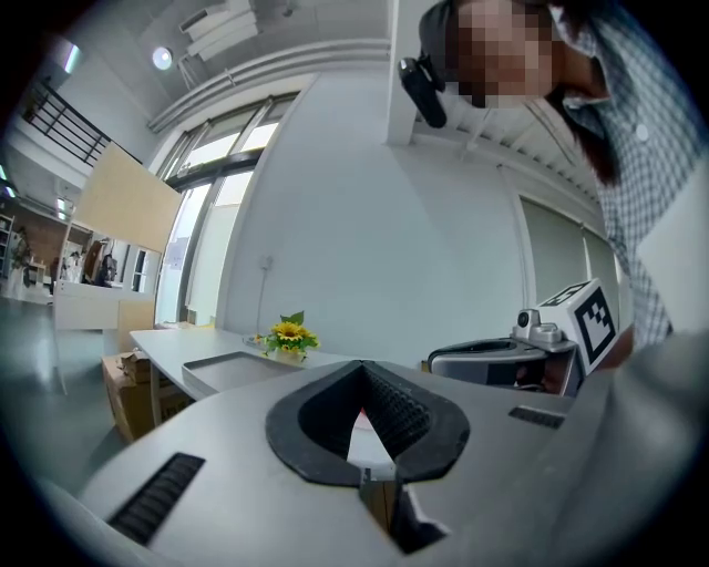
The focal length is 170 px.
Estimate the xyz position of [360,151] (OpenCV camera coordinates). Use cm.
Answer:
(3.1, -107.8, 115.8)

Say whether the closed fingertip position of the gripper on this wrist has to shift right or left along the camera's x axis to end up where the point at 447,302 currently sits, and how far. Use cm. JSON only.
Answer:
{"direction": "right", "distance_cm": 55.7}

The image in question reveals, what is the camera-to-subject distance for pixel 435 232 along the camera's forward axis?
103.3 centimetres

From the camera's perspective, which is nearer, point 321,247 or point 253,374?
point 253,374

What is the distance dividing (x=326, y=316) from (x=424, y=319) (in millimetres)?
601

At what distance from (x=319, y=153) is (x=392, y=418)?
1.637 m

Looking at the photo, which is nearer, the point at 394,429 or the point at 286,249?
the point at 394,429

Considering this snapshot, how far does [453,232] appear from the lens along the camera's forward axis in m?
1.028

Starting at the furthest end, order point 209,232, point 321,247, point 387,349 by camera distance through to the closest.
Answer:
point 209,232
point 321,247
point 387,349

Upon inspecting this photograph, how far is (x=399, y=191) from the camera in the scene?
1086 mm

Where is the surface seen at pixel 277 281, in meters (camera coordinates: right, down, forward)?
(-0.528, -0.004, 1.049)

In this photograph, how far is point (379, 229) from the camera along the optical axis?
105.2cm

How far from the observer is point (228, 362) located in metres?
0.456

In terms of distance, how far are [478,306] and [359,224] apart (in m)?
0.958

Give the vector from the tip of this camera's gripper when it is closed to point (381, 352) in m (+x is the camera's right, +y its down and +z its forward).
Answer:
(0.140, 0.366, 0.834)

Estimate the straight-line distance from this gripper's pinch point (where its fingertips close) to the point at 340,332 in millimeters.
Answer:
906

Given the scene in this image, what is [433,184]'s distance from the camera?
42.71 inches

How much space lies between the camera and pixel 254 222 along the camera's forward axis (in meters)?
1.127

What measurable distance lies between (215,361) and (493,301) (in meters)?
1.510

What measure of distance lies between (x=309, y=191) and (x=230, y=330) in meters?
1.184

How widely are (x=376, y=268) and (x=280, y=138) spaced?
1.605m

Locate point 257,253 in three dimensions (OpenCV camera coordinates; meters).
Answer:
(-0.714, -0.213, 1.089)

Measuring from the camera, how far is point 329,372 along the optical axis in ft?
0.298

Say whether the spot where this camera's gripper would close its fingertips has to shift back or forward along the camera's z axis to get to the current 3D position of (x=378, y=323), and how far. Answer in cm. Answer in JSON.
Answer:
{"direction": "forward", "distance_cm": 86.1}

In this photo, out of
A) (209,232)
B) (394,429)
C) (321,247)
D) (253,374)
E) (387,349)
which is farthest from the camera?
(209,232)

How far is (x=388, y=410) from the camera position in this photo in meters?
0.074

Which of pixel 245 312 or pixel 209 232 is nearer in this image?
pixel 245 312
